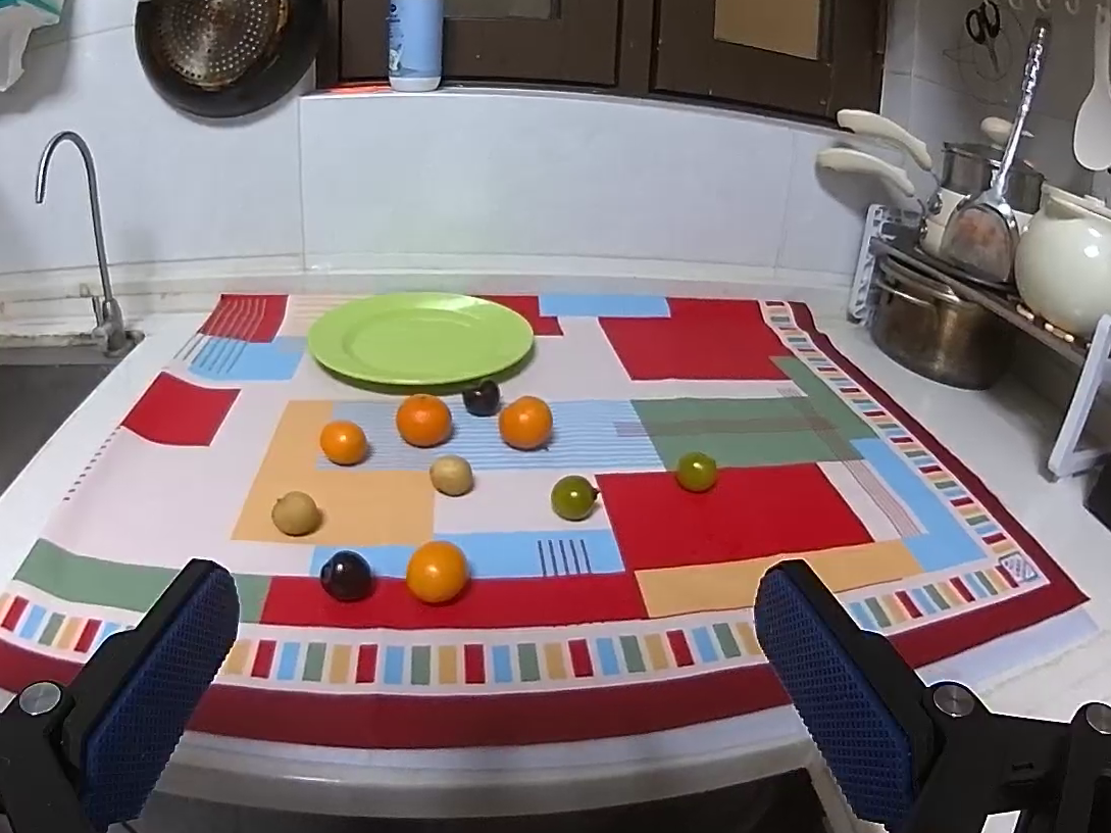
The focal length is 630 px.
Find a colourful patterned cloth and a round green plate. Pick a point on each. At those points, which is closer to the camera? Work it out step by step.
Colourful patterned cloth: at (733, 510), depth: about 40.4 cm
Round green plate: at (421, 339), depth: about 62.9 cm
Compare the depths: 40.4 < 62.9
Closer to the camera: colourful patterned cloth
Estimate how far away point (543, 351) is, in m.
0.63
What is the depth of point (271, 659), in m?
0.28
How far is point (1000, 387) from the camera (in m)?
0.60
